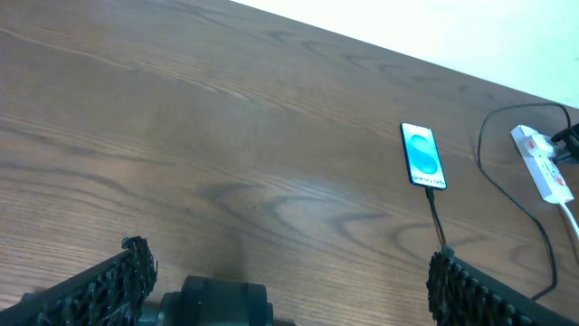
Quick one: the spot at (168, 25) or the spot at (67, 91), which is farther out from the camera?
spot at (168, 25)

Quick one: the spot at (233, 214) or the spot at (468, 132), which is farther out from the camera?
spot at (468, 132)

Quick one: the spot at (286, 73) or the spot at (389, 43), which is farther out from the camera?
spot at (389, 43)

